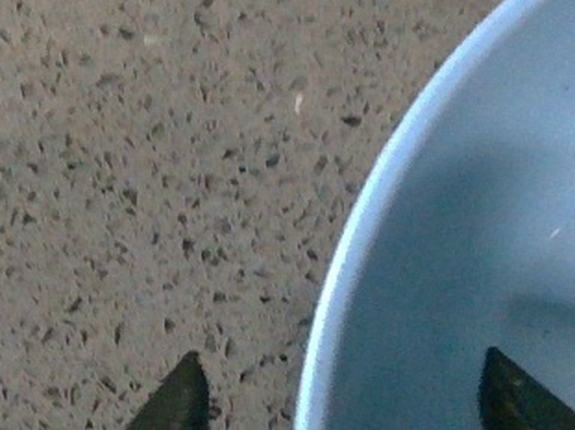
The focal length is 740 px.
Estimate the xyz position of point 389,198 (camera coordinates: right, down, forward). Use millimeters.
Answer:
(10, -2, 73)

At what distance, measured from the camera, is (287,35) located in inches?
5.28

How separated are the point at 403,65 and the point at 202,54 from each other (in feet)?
0.119

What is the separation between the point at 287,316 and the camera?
0.125 m

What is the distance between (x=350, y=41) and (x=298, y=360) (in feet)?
0.189

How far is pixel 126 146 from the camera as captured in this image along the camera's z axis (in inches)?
5.10

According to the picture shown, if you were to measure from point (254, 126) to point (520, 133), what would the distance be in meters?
0.049

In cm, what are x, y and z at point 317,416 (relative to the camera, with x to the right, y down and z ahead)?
(0.3, 1.8, 6.7)

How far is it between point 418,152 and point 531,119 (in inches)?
1.20

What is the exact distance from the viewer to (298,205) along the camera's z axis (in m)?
0.128

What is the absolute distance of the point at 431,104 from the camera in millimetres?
74

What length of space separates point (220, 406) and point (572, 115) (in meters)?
0.071

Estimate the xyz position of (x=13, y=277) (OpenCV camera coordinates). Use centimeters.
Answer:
(-4.7, 1.1, 12.5)

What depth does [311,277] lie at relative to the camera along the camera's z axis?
0.126 m

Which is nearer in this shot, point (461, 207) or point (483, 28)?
point (483, 28)

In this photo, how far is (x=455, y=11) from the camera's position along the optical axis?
0.136 meters

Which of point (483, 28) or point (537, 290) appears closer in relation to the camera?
point (483, 28)

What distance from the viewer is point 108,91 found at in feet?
0.431

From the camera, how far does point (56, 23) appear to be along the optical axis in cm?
13.4

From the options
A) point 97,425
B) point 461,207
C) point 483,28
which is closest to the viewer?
point 483,28

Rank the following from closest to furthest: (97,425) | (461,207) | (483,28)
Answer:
(483,28) → (461,207) → (97,425)
